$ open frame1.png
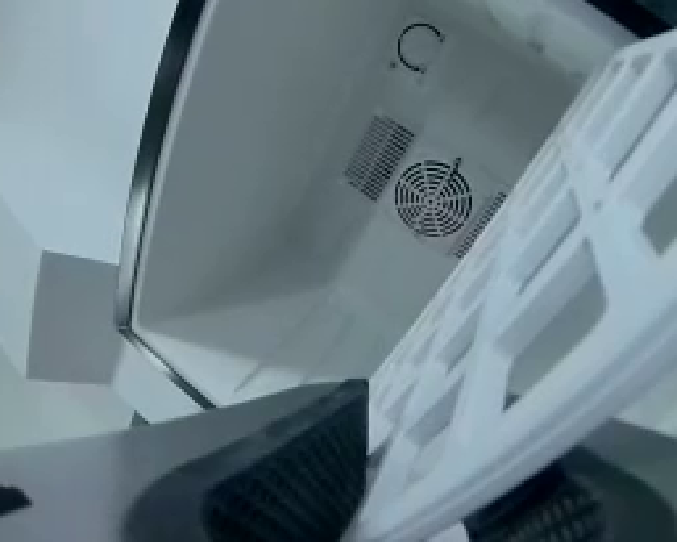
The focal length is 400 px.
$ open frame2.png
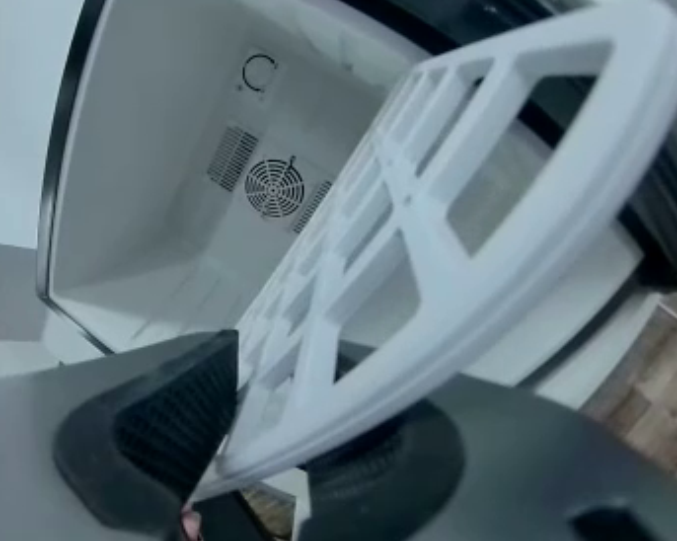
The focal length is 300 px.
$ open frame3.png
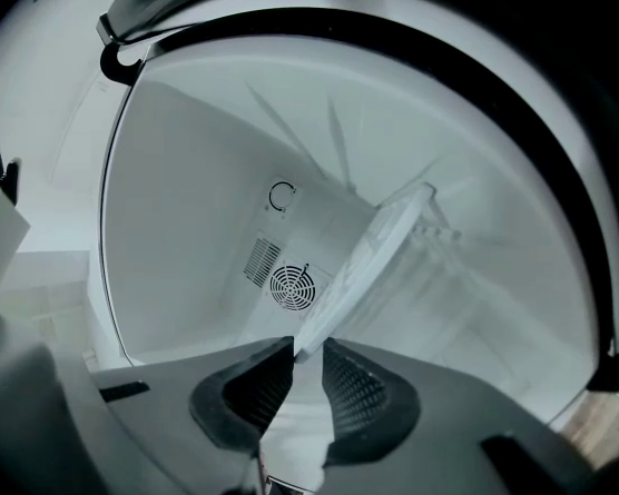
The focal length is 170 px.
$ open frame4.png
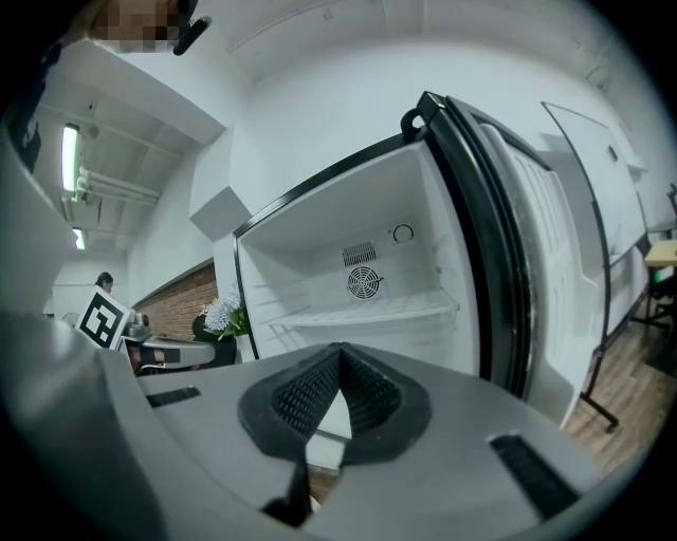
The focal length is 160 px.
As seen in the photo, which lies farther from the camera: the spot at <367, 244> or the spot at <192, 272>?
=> The spot at <192, 272>
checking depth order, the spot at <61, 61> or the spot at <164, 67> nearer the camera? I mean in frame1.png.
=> The spot at <164, 67>
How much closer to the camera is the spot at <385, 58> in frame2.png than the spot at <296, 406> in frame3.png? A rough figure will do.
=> 119 millimeters
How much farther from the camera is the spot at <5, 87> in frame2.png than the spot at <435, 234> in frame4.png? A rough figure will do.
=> 122 millimeters
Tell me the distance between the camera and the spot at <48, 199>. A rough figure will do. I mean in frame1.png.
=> ~772 millimeters
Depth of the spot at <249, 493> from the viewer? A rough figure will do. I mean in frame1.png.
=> ~74 millimeters
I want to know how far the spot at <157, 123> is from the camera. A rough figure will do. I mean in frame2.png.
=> ~231 millimeters
